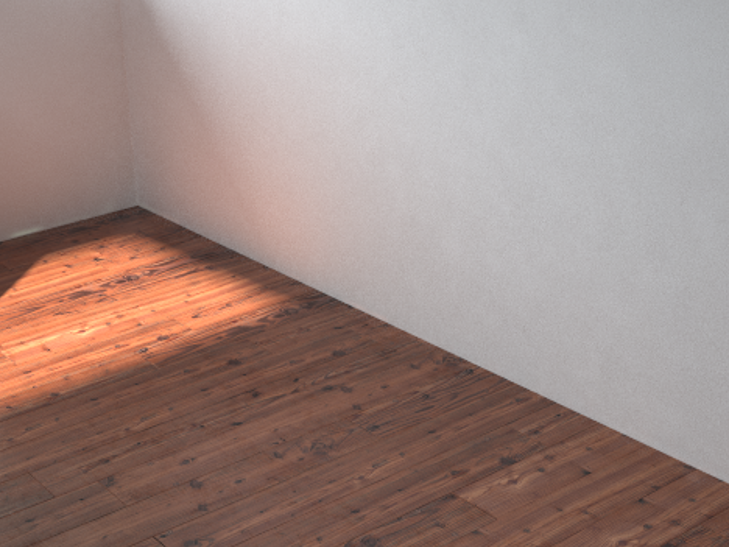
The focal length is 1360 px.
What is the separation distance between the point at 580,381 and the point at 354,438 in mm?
515

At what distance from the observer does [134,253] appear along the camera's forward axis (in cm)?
426

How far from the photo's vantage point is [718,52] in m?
2.53

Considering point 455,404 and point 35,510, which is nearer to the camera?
point 35,510

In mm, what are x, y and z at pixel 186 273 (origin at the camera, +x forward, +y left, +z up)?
(4079, 528, 4)

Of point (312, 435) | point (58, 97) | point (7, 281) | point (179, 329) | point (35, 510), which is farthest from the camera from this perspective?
point (58, 97)

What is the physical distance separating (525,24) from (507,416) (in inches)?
34.6

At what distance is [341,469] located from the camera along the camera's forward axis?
117 inches

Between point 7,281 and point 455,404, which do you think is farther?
point 7,281

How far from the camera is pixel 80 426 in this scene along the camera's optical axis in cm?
321

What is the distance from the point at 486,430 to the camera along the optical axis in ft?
10.1

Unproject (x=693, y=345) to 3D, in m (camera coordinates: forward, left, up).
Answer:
(2.80, -0.66, -0.14)

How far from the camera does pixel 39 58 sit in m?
4.34

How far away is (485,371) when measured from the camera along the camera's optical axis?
132 inches

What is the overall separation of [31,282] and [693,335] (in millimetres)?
2085

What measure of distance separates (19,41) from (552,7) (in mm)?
2087

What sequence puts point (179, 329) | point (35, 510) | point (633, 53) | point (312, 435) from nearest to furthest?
point (633, 53) < point (35, 510) < point (312, 435) < point (179, 329)

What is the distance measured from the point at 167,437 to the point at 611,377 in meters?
0.99

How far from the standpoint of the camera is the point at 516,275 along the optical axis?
10.4 feet

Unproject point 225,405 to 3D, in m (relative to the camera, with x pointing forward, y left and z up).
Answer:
(3.27, 0.33, -0.30)

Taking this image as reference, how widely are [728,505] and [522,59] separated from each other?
0.99 m

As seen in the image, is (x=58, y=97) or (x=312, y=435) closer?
(x=312, y=435)

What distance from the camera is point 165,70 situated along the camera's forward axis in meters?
4.30
